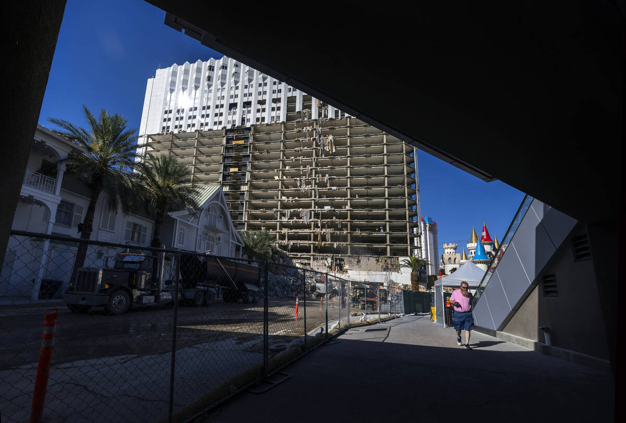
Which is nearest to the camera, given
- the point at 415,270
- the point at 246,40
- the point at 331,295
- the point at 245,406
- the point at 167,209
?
the point at 246,40

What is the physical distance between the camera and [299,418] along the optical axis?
3.77 m

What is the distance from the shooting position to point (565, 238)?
725 centimetres

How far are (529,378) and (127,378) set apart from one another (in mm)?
6978

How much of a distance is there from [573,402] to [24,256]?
66.2ft

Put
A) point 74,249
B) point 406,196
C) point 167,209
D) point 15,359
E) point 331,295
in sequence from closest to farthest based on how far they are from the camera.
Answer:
point 15,359 < point 74,249 < point 167,209 < point 331,295 < point 406,196

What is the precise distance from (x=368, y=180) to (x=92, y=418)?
75149 millimetres

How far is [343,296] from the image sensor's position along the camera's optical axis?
28.4 meters

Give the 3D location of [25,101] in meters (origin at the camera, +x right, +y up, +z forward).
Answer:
(-1.62, 0.62, 1.84)

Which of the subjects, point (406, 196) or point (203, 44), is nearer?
point (203, 44)

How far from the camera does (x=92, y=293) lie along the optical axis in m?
11.9

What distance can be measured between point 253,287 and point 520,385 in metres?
20.4

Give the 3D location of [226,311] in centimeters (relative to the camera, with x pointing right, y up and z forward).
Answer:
(-449, -515, 1683)

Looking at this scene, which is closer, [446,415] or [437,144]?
[446,415]

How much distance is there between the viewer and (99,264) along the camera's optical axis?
18.8 metres

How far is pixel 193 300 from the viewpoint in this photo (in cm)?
1705

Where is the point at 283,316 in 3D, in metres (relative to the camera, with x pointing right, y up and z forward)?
(-1.61, -5.67, 17.50)

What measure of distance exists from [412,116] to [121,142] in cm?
2064

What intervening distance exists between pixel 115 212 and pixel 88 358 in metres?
16.6

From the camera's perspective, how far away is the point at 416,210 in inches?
2906

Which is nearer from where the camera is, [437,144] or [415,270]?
[437,144]

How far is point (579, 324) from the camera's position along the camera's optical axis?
7.11m

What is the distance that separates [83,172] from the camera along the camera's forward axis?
61.8 ft
